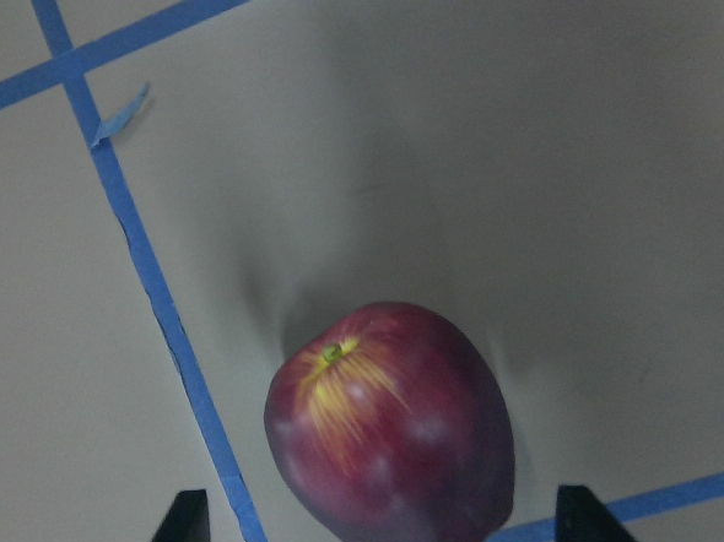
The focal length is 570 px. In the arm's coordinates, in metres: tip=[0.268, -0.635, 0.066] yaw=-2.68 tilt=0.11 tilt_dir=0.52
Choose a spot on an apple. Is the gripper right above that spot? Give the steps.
Apple: pixel (395, 432)
Spot straight below the gripper: (379, 493)
Gap right in the image ≈ 0.005 m
Gap up in the image ≈ 0.017 m
Image right, in the arm's axes = (cos(yaw), sin(yaw)) = (cos(-2.68), sin(-2.68)) = (-0.895, -0.445)
Image up, in the arm's axes = (-sin(yaw), cos(yaw)) = (0.445, -0.895)
Move = gap right * image right + gap up * image up = 0.005 * (-0.895, -0.445) + 0.017 * (0.445, -0.895) = (0.003, -0.017) m
Goal = tip + move = (0.268, -0.635) + (0.003, -0.017) = (0.271, -0.652) m
Distance to move = sqrt(0.003^2 + (-0.017)^2) = 0.017 m
Lined up (within 0.02 m)? 0.017 < 0.02, so yes
